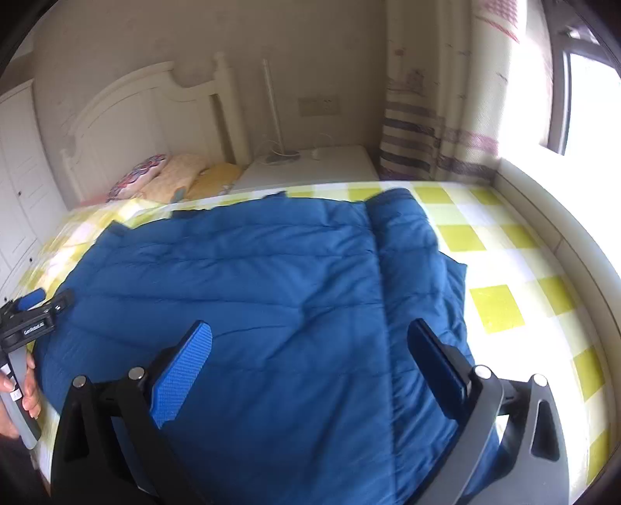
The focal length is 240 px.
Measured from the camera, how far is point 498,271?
215 millimetres

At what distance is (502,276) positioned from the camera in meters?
0.209

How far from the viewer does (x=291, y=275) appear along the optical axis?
0.569ft

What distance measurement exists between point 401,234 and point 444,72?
1.712 feet

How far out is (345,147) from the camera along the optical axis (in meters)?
1.005

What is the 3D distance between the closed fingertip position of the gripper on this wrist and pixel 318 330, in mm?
12

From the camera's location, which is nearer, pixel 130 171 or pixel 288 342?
pixel 288 342

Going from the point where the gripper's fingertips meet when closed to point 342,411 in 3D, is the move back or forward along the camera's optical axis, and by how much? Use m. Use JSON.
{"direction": "back", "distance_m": 0.029}

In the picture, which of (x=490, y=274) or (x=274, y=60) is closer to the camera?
(x=490, y=274)

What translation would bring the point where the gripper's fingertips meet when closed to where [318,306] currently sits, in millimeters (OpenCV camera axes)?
(4, -4, 23)

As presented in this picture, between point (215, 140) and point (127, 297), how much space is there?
1.048 meters

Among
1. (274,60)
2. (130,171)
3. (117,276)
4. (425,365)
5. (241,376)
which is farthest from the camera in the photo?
(130,171)

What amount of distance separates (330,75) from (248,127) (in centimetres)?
44.4

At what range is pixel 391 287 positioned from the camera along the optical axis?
0.510 ft

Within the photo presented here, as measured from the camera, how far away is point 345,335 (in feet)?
0.435

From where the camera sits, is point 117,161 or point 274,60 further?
point 117,161

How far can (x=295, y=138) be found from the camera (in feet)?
3.320

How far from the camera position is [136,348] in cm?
13.5

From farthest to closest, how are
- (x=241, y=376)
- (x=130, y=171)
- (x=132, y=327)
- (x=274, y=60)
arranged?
(x=130, y=171)
(x=274, y=60)
(x=132, y=327)
(x=241, y=376)

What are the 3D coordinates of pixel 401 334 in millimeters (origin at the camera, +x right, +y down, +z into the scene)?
(54, 46, 128)

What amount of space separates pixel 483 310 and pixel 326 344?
169 millimetres

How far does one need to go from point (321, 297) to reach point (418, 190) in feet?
0.993

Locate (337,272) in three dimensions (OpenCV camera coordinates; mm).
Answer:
(20, 12, 172)

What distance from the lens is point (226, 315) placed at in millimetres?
149

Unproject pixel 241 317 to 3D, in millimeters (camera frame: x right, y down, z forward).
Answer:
(-44, 40, 148)

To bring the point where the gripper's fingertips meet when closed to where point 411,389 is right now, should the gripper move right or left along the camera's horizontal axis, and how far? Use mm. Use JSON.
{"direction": "right", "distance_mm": 53}

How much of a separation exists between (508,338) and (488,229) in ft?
0.582
